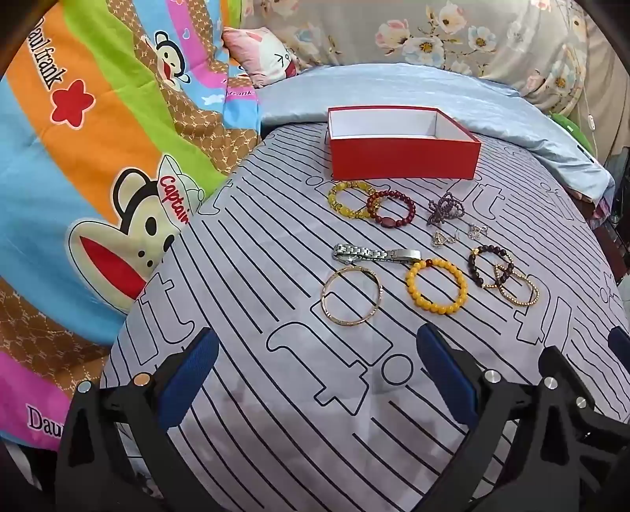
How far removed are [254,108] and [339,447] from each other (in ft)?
2.203

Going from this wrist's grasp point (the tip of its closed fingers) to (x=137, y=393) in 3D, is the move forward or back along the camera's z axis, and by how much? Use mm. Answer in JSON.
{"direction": "back", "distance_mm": 78}

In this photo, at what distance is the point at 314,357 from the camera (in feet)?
0.604

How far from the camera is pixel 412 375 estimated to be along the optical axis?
0.161 m

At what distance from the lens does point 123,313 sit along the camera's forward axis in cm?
21.5

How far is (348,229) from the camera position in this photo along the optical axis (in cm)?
27.3

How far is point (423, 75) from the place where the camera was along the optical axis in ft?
2.638

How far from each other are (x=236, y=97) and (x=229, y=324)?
0.633m

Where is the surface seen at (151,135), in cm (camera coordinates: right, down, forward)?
(-23.3, -17.1, 25.5)

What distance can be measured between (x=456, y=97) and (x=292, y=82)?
0.624 metres

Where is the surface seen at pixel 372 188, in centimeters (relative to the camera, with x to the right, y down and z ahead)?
(7.6, -8.9, 30.7)

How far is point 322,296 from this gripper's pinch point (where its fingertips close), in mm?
91

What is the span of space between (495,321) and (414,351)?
0.088 metres

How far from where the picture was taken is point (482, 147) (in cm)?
38.7

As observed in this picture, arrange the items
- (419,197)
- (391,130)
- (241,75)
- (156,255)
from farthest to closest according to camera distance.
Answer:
(241,75) → (391,130) → (419,197) → (156,255)

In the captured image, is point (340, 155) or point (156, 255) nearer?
point (156, 255)

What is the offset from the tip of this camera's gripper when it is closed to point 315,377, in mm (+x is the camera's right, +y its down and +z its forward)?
(0, 60, 42)

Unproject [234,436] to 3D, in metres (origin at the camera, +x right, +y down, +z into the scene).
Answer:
(-0.062, 0.139, 0.141)

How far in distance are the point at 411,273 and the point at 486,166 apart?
0.997 feet

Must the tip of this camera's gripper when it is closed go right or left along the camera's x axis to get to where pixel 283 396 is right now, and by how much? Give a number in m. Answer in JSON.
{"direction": "left", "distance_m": 0.024}

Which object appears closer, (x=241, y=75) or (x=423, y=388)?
(x=423, y=388)

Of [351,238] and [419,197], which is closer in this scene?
[351,238]

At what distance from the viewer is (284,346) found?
7.57 inches

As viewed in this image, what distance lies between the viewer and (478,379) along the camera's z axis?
0.203ft

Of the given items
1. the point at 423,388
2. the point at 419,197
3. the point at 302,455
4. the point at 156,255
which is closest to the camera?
the point at 302,455

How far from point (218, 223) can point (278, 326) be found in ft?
0.561

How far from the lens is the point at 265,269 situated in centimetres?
25.0
